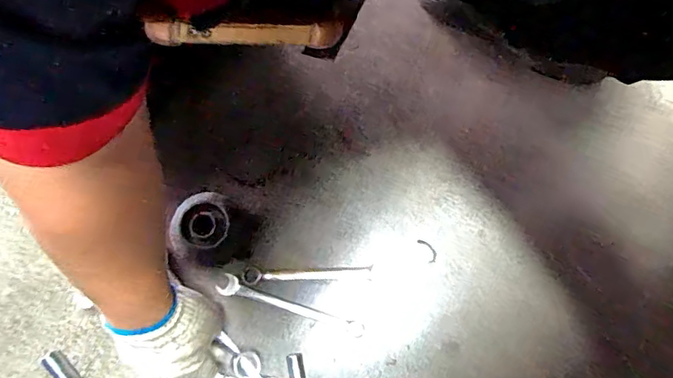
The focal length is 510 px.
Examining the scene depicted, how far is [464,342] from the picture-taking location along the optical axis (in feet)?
1.972

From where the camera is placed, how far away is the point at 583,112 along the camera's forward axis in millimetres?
707

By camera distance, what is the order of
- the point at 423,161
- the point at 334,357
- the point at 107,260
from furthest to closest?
1. the point at 423,161
2. the point at 334,357
3. the point at 107,260

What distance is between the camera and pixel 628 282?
0.639 metres

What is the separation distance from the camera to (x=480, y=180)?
0.636 meters

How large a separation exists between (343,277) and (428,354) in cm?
13.2

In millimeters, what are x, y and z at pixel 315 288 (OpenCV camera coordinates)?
(-25, 119, 605)

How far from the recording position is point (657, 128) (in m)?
0.686

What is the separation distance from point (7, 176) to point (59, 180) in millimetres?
24

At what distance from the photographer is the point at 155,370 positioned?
1.567 feet

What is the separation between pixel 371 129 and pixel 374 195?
0.087 metres

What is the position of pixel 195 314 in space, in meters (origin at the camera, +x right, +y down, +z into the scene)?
(-0.133, 0.118, 0.474)

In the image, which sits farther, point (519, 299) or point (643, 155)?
point (643, 155)

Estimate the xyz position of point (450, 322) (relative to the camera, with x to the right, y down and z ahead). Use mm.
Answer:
(135, 158, 604)

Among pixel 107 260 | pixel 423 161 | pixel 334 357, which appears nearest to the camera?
pixel 107 260

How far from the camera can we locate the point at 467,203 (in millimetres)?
625

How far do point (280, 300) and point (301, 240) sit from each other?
3.03 inches

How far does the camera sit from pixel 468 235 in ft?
2.028

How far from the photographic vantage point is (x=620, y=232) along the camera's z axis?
661mm

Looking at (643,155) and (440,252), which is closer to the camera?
(440,252)

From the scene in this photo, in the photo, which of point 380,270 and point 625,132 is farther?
point 625,132

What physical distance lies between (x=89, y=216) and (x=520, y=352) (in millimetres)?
508

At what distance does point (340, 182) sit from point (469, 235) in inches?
6.71
